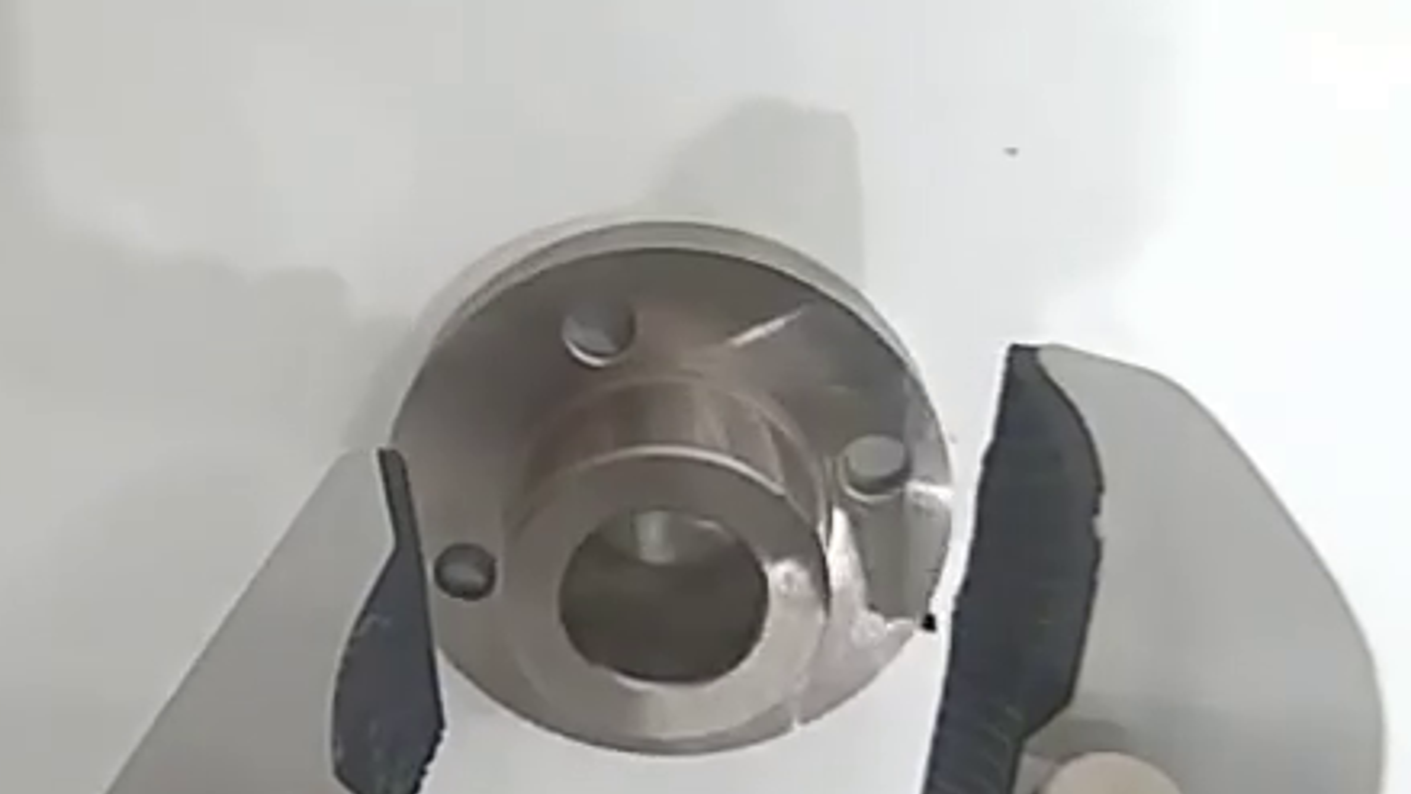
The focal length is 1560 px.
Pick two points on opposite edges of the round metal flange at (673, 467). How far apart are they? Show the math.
Real span ≈ 4.9 cm
Edges: (620, 228), (735, 743)
Span in pixels = √((735 − 620)² + (743 − 228)²) = 528 px
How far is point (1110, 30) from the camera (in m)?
0.14
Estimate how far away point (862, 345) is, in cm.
14.1
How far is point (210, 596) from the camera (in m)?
0.17
